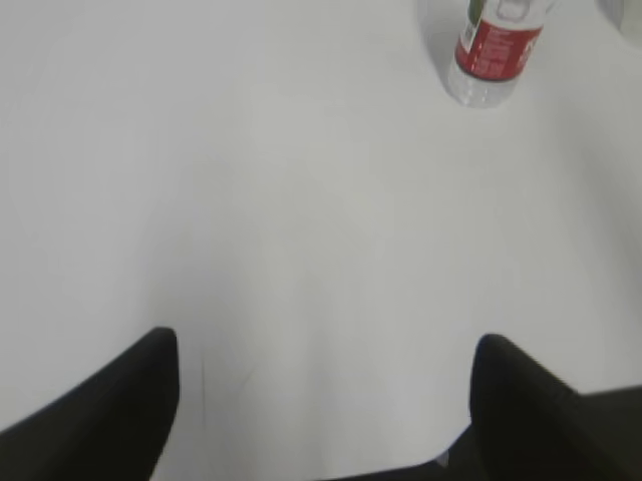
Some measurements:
Between the surface at column 210, row 252 and the surface at column 92, row 97, the one that comes first in depth is the surface at column 210, row 252.
Judging by eye, the surface at column 598, row 318 is 34.6 centimeters from the camera.
The surface at column 568, row 318 lies at roughly 34.6 centimeters from the camera.
The extra depth of the surface at column 418, row 50 over the surface at column 523, row 303 is 14.1 centimeters.
In this image, the depth of the surface at column 330, row 185 is roughly 40.4 centimeters.
The estimated distance from the surface at column 523, row 303 to the surface at column 568, row 318 is 3.1 centimeters.
The Euclidean distance from the surface at column 598, row 318 to the surface at column 330, row 185 measures 21.7 centimeters.
